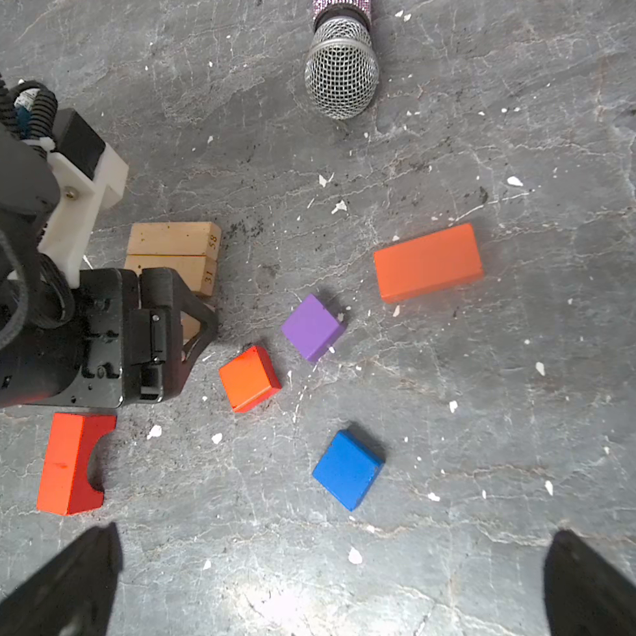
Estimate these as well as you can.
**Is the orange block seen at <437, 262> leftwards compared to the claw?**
No

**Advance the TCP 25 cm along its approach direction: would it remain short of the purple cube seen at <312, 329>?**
No

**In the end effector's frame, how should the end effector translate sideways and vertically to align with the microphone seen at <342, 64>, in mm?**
Move 10 mm right and 88 mm up.

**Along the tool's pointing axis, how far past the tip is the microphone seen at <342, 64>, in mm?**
245 mm more.

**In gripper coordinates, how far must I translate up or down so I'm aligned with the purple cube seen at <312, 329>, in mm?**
The gripper should go 51 mm down.

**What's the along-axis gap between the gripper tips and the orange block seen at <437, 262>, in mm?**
174 mm in the pointing direction.

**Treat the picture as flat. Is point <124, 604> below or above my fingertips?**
In the picture, point <124, 604> is below the fingertips.

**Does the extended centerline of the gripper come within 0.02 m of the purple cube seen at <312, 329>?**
No

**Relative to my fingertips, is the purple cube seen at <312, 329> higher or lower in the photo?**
The purple cube seen at <312, 329> is higher in the photo.

